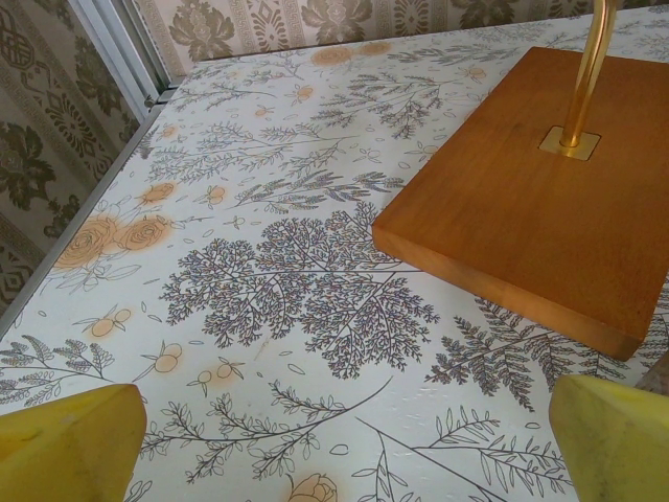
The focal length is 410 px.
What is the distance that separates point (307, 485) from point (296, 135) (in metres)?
0.232

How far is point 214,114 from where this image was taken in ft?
1.125

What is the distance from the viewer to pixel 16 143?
313 mm

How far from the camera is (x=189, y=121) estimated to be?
1.120 feet

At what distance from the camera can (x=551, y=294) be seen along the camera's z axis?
0.535 ft

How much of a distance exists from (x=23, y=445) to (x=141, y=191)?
9.66 inches

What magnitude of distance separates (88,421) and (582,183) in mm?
220

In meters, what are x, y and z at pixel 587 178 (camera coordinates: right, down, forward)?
(0.125, -0.037, 0.202)

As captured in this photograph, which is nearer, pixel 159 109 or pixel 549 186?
pixel 549 186

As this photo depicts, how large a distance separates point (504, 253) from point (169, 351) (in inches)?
6.36

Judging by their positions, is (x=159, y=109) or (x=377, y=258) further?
(x=159, y=109)

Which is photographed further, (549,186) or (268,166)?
(268,166)

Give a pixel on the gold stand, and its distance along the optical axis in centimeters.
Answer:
(587, 73), 19.1 centimeters

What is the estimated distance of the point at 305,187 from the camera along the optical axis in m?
0.259

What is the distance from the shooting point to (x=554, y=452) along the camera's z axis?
0.463 feet

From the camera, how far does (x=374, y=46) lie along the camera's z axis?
1.255 ft

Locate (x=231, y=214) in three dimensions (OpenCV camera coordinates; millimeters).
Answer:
(-66, -23, 253)

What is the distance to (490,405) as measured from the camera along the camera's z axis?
0.155 meters
